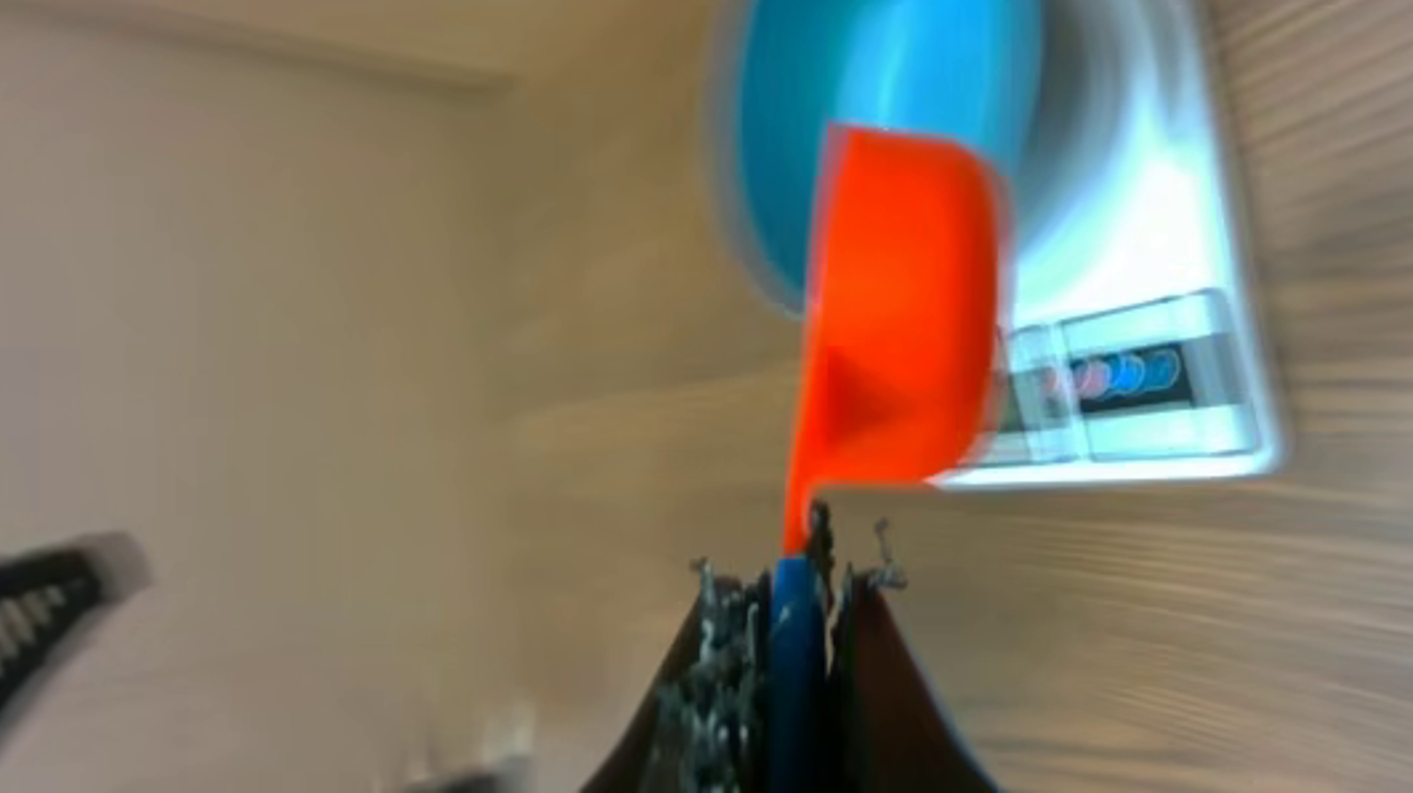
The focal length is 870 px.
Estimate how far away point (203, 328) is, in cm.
83.1
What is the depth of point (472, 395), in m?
0.978
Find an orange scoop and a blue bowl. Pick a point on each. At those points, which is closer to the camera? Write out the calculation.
Orange scoop: at (900, 317), depth ~ 11.6 cm
Blue bowl: at (890, 33), depth ~ 36.9 cm
Compare the depths: 11.6 < 36.9
Closer to the camera: orange scoop
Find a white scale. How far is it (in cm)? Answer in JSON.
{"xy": [1137, 376], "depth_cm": 30.7}
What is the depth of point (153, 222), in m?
0.809
